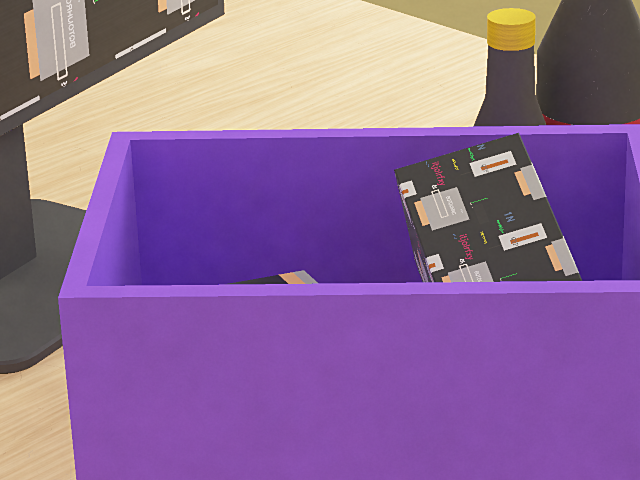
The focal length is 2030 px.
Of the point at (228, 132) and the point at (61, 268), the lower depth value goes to the point at (228, 132).
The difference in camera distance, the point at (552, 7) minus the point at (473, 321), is three hundred forty-five centimetres.
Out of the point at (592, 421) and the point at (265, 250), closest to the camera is the point at (592, 421).
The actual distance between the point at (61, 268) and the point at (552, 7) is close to three hundred eight centimetres.
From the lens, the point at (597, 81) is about one hundred twenty-nine centimetres away.
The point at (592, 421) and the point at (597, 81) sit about thirty-six centimetres from each other.
